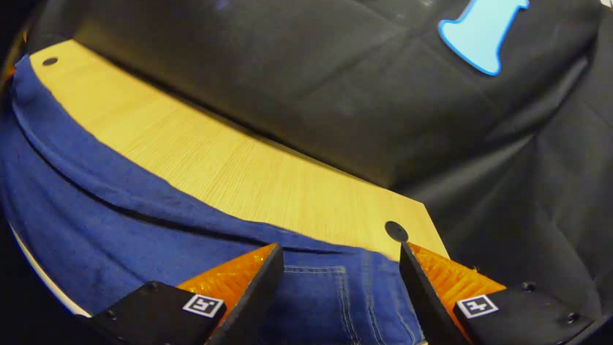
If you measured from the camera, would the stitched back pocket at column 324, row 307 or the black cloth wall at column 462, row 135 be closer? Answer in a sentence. Weighing the stitched back pocket at column 324, row 307 against the black cloth wall at column 462, row 135 for camera distance, the nearer is the stitched back pocket.
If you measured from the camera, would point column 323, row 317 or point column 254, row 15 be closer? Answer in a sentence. Weighing point column 323, row 317 against point column 254, row 15 for camera distance, the nearer is point column 323, row 317.
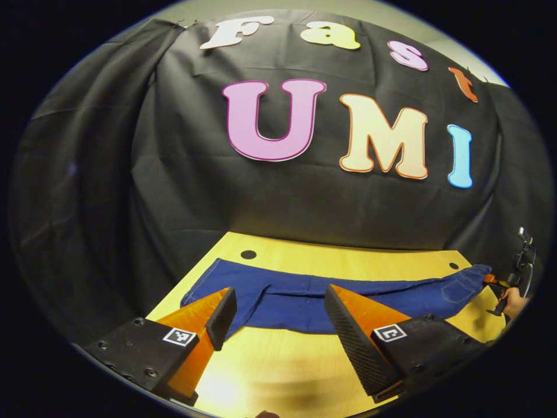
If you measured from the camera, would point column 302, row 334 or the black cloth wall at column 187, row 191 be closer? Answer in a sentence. Weighing point column 302, row 334 against the black cloth wall at column 187, row 191 for camera distance, the nearer is point column 302, row 334.
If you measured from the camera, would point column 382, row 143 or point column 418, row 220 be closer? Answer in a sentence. Weighing point column 382, row 143 against point column 418, row 220 for camera distance, the nearer is point column 382, row 143.
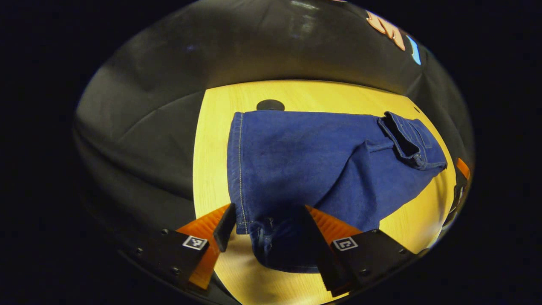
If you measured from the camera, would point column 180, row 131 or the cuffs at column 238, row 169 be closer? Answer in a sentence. Weighing point column 180, row 131 against the cuffs at column 238, row 169 for camera distance, the nearer is the cuffs at column 238, row 169.
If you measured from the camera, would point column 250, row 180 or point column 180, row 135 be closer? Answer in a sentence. Weighing point column 250, row 180 against point column 180, row 135 for camera distance, the nearer is point column 250, row 180.
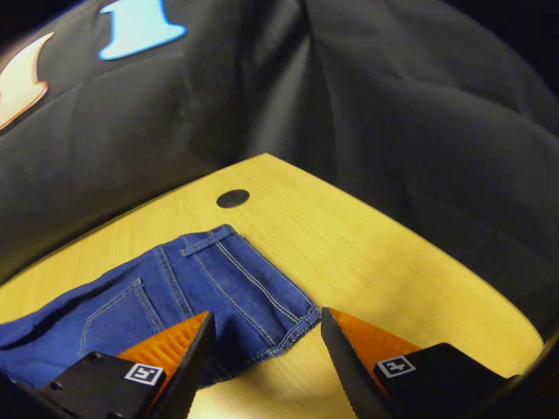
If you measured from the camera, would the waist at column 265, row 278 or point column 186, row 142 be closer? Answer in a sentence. Weighing the waist at column 265, row 278 against point column 186, row 142 for camera distance, the nearer is the waist at column 265, row 278.
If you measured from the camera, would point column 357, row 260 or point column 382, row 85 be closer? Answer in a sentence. Weighing point column 357, row 260 against point column 382, row 85 for camera distance, the nearer is point column 357, row 260.
